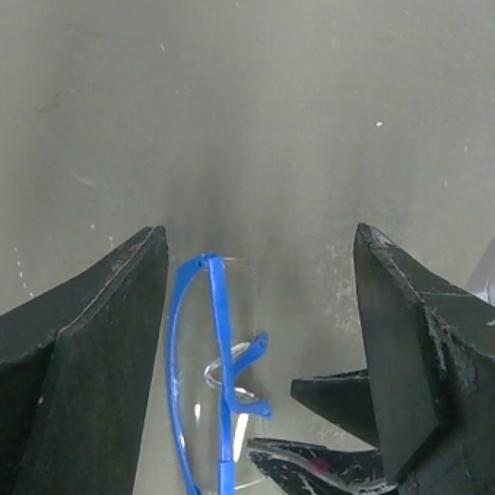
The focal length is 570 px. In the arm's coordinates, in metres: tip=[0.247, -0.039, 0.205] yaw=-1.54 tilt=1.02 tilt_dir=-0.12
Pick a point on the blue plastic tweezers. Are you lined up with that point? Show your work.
Blue plastic tweezers: at (209, 262)
Spot straight below the gripper: (183, 243)
Gap right in the image ≈ 0.015 m
Gap up in the image ≈ -0.010 m
Image right, in the arm's axes = (cos(yaw), sin(yaw)) = (cos(-1.54), sin(-1.54)) = (0.031, -1.000)
Image up, in the arm's axes = (-sin(yaw), cos(yaw)) = (1.000, 0.031)
Move = gap right × image right + gap up × image up = 0.015 × (0.031, -1.000) + (-0.010) × (1.000, 0.031) = (-0.010, -0.015) m
Target = tip + move = (0.247, -0.039) + (-0.010, -0.015) = (0.237, -0.054) m
Length of the move = √((-0.010)² + (-0.015)²) = 0.018 m
Lined up (within 0.02 m)? 0.018 < 0.02, so yes
